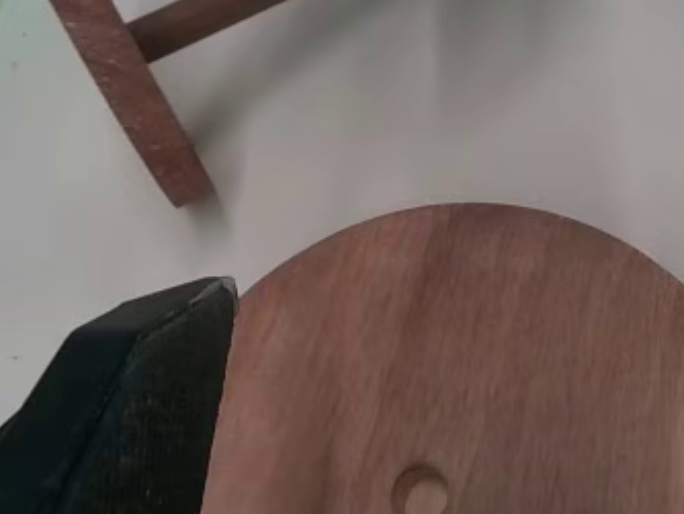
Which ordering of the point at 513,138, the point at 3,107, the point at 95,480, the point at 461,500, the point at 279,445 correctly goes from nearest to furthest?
the point at 95,480, the point at 461,500, the point at 279,445, the point at 513,138, the point at 3,107

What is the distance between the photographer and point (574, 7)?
0.23 meters

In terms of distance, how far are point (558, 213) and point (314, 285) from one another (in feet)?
0.20

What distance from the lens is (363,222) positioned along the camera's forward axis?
0.20 metres

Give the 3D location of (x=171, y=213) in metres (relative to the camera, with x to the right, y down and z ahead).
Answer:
(-0.049, -0.013, 0.243)

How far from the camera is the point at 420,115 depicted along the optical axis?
227 mm

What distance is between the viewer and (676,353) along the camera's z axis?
15.7 cm

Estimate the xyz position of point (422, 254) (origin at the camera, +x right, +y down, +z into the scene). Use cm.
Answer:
(1.9, -0.1, 19.1)

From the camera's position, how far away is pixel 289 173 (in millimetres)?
234

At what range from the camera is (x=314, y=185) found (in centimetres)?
22.9

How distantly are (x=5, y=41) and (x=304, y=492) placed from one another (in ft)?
0.77

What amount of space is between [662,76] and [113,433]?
7.11 inches

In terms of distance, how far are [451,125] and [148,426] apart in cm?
16.1

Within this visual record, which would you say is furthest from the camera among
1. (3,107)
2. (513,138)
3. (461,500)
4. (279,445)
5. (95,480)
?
(3,107)

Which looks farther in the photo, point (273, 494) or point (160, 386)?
point (273, 494)

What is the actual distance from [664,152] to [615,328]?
5.6cm

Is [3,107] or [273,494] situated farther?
[3,107]

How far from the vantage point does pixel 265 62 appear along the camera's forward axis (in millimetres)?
261

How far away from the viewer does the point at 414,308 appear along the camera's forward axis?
0.606 feet

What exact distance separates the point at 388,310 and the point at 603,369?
5.1 cm

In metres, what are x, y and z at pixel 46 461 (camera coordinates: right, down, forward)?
(-0.022, 0.016, 0.066)

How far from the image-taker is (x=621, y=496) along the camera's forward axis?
0.488 feet
